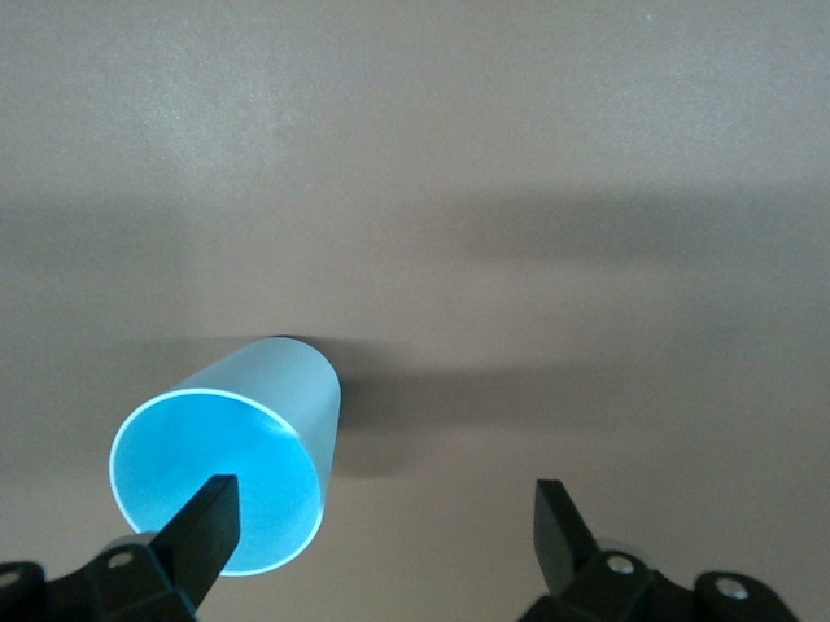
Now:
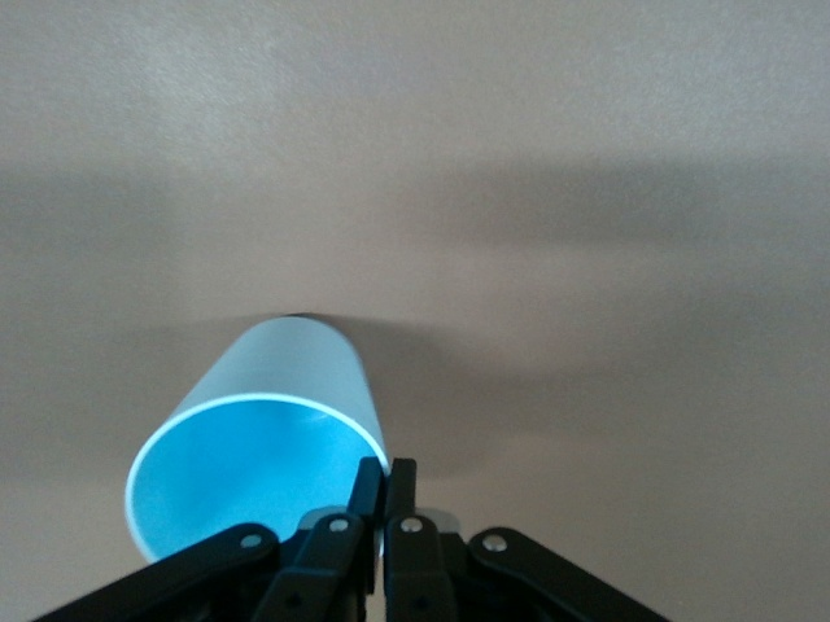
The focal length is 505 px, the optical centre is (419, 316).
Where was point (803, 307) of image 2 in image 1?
[726, 340]
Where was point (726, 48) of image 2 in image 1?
[647, 129]
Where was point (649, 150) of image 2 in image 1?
[588, 210]
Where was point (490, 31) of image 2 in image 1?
[453, 115]
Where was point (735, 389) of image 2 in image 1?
[674, 411]
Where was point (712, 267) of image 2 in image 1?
[647, 306]
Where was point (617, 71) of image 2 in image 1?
[559, 147]
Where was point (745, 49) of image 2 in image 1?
[662, 130]
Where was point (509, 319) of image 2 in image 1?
[474, 351]
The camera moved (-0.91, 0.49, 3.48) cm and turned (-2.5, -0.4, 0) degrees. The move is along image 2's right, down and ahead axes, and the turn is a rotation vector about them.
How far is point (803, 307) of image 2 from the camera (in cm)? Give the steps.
In image 1: (726, 340)
Lens distortion: small
With the camera's turn undone = (726, 340) rotated by (2.5, 0.4, 0) degrees = (731, 318)
Parallax in x = 731 - 803 = -72 px
Pixels from centre = 731 - 419 = 312 px
Depth = (focal length * move right - pixels from centre * move ahead) / parallax = (505 * (-0.91) - 312 * 3.48) / (-72) = (-459.55 - 1085.76) / (-72) = -1545.31 / (-72) = 21.5 cm
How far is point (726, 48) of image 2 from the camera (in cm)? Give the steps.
In image 1: (647, 129)
Lens distortion: small
With the camera's turn undone = (647, 129) rotated by (2.5, 0.4, 0) degrees = (655, 103)
Parallax in x = 655 - 726 = -71 px
Pixels from centre = 655 - 419 = 236 px
Depth = (focal length * move right - pixels from centre * move ahead) / parallax = (505 * (-0.91) - 236 * 3.48) / (-71) = (-459.55 - 821.28) / (-71) = -1280.83 / (-71) = 18.0 cm
